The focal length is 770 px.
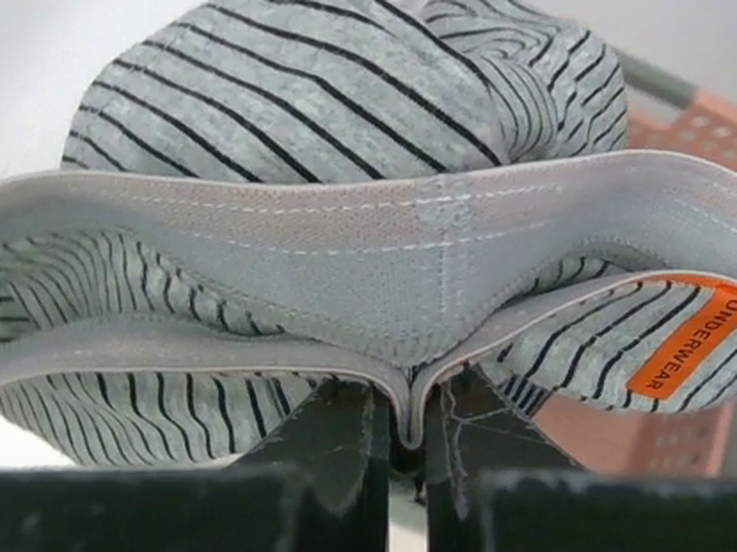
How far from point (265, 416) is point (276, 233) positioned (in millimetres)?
38

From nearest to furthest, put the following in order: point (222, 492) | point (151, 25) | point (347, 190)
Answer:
point (222, 492), point (347, 190), point (151, 25)

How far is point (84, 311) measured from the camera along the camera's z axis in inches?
5.28

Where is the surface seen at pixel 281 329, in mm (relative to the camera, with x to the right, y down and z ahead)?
(-13, 8, 116)

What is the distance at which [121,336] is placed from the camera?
0.418 feet

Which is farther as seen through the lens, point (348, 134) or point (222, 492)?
point (348, 134)

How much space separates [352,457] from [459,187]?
0.120 feet

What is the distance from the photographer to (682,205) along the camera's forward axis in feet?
0.395

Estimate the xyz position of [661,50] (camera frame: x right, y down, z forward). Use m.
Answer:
(0.221, -0.170, 0.557)

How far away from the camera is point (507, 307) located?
117 mm

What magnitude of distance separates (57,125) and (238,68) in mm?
401

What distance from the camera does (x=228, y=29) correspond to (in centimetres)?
12.8

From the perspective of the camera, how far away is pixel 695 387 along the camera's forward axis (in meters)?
0.144

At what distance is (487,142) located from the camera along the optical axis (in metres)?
0.110

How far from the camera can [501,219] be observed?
0.335ft

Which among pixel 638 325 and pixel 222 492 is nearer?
pixel 222 492

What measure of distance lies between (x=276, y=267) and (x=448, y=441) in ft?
0.115

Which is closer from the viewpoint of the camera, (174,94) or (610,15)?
(174,94)

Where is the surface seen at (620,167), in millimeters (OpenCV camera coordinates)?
(38, -16, 112)

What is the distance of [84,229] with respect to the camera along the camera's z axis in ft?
0.383

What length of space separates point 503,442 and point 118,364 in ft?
0.223

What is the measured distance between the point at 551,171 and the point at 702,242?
0.038m

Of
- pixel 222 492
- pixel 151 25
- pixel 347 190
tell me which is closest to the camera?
pixel 222 492
